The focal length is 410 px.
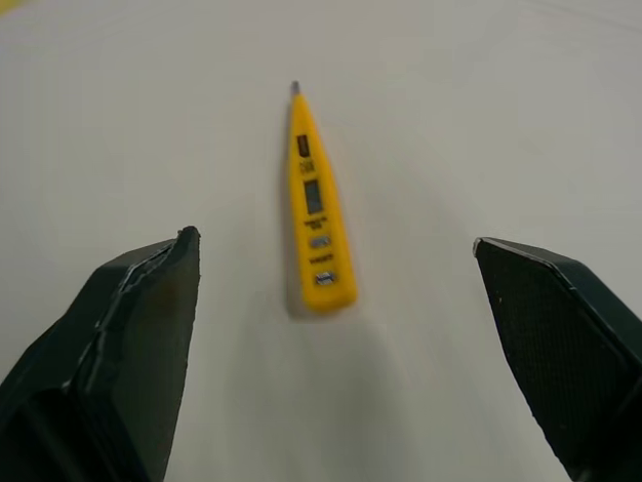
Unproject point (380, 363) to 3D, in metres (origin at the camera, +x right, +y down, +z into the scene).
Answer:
(0.019, 0.039, 0.127)

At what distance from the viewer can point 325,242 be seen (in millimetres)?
149

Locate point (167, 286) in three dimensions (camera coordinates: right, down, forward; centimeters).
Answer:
(-2.9, 0.8, 7.5)

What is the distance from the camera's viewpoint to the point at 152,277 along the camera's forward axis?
0.225 ft

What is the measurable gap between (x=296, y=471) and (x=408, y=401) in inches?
1.47

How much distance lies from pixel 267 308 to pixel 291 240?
29mm

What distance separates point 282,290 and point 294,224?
0.03 m

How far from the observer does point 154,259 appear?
7.5cm

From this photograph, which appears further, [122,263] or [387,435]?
[387,435]

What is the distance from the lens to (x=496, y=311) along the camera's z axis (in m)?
0.09

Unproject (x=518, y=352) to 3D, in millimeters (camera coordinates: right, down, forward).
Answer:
(40, 23, 82)

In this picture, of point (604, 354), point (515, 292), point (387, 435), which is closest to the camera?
point (604, 354)

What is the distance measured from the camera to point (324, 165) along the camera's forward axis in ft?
0.56

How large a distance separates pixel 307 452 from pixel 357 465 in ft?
0.05

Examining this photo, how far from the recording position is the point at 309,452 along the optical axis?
0.11 metres

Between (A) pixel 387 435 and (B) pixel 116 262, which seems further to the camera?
(A) pixel 387 435

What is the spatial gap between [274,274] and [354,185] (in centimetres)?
5.0

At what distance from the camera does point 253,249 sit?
153mm

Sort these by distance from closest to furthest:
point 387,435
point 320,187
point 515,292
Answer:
1. point 515,292
2. point 387,435
3. point 320,187

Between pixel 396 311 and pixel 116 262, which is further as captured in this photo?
pixel 396 311

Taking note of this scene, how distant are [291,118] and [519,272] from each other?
0.14 meters

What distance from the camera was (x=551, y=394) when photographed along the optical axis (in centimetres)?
7.1

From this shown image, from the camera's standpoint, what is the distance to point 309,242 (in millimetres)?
150
